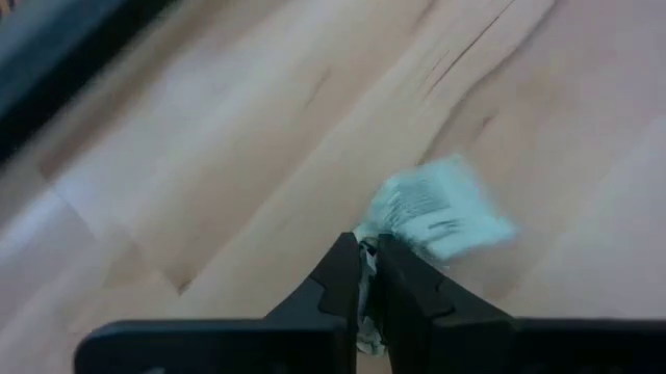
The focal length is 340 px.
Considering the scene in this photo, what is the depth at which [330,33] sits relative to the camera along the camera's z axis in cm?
14.4

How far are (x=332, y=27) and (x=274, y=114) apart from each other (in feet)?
0.152

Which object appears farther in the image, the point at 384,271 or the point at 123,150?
the point at 123,150

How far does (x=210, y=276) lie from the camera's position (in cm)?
12.6

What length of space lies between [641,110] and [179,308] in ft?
0.616

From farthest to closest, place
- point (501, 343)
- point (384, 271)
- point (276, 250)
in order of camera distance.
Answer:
point (276, 250), point (384, 271), point (501, 343)

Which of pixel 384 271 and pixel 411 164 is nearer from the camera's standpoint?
pixel 384 271

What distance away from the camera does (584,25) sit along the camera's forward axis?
0.134 meters

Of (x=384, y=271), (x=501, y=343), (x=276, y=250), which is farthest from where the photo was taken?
(x=276, y=250)

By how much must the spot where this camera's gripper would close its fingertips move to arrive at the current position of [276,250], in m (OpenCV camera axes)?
(-0.032, 0.004, 0.017)

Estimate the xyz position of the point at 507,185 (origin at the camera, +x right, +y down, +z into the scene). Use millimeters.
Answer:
(63, -2, 124)

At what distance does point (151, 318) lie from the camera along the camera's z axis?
0.125 m

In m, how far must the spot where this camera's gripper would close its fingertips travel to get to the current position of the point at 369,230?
0.010

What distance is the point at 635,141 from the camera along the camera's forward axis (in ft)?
0.402

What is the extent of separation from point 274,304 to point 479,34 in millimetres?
134

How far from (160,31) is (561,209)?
0.184m

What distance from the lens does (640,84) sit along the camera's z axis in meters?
0.127

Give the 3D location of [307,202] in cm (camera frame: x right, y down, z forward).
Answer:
(-1.1, 0.5, 12.9)

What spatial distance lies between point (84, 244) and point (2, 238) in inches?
1.47

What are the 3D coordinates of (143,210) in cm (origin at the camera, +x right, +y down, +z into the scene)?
(-7.8, 0.8, 13.5)

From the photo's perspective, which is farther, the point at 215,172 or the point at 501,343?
the point at 215,172

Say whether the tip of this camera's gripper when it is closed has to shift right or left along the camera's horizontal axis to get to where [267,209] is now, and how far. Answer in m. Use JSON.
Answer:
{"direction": "left", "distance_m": 0.036}

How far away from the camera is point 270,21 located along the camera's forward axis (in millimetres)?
148

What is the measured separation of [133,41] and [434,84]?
138 mm

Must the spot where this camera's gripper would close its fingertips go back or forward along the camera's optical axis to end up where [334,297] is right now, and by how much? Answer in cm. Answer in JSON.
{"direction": "back", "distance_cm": 4.4}

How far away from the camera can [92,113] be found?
0.148 metres

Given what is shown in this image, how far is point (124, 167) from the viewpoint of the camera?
140 millimetres
